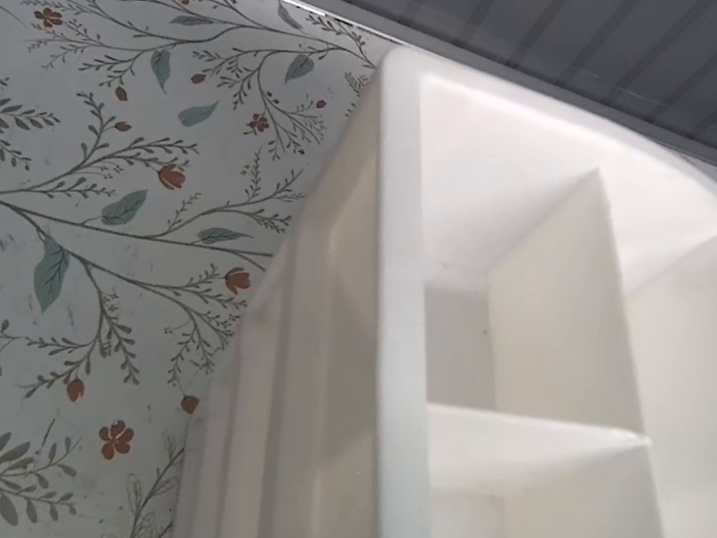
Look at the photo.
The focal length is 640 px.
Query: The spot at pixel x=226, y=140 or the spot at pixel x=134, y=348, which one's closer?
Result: spot at pixel x=134, y=348
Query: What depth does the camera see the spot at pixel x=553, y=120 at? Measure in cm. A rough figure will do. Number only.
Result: 17
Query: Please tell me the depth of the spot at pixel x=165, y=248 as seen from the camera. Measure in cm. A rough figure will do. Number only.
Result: 39
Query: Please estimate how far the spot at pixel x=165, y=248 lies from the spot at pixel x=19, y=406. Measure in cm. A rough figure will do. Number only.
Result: 11
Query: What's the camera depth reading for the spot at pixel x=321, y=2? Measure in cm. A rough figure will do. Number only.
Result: 52
